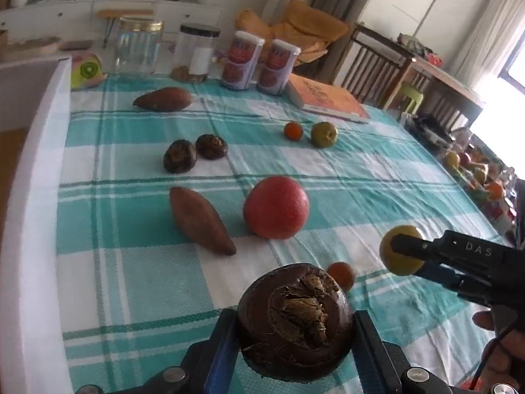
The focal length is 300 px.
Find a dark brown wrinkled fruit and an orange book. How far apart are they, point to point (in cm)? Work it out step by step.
Dark brown wrinkled fruit: at (295, 329), depth ≈ 10.2 cm
Orange book: at (314, 96), depth ≈ 63.4 cm
Gap in the image plane ≈ 36.3 cm
Depth gap = 63.4 - 10.2 = 53.2 cm
Straight-line distance = sqrt(gap in the image plane^2 + depth gap^2) = sqrt(36.3^2 + 53.2^2) = 64.4 cm
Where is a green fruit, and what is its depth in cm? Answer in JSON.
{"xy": [325, 132], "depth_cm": 49.6}
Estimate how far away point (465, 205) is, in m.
0.64
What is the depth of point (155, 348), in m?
0.20
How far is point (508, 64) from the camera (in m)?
2.29
